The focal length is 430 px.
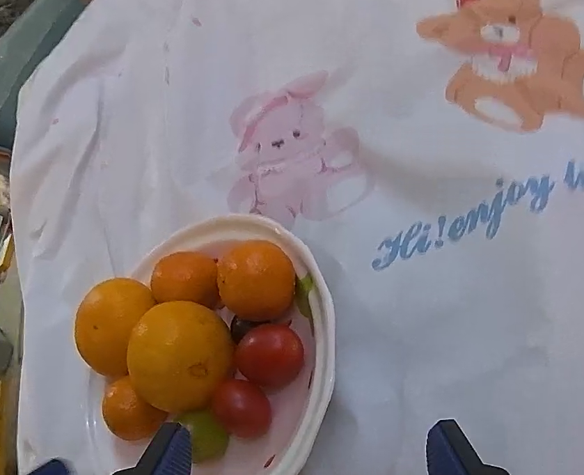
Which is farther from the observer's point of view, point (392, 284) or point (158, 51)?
point (158, 51)

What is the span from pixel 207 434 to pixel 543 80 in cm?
27.4

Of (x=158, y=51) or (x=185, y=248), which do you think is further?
(x=158, y=51)

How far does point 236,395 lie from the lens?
0.20 m

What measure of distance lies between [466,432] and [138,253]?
27.2 cm

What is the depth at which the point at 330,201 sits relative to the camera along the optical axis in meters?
0.25

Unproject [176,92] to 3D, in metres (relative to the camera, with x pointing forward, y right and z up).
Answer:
(0.361, -0.102, 0.133)

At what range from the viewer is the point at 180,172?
1.080ft

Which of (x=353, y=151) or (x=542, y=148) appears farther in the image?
(x=353, y=151)

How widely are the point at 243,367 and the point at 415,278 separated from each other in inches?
3.88

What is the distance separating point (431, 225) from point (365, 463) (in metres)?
0.12

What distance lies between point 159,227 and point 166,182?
4.1 cm

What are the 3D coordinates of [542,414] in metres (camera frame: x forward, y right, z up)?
(0.138, 0.099, -0.066)

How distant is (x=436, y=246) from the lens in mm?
199

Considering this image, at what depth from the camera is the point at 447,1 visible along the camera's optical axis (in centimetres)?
26.7

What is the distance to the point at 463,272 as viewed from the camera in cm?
18.5

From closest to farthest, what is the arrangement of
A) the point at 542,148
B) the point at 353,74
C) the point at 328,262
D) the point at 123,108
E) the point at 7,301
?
1. the point at 542,148
2. the point at 328,262
3. the point at 353,74
4. the point at 123,108
5. the point at 7,301

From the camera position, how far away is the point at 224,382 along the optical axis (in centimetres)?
21.7

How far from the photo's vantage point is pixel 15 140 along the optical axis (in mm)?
448

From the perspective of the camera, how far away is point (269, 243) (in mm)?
228

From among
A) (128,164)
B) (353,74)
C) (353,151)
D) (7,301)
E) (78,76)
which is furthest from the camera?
(7,301)

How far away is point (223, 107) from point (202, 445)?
272 mm

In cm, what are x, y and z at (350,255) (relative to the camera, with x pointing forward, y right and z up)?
(22.5, 3.1, -0.9)
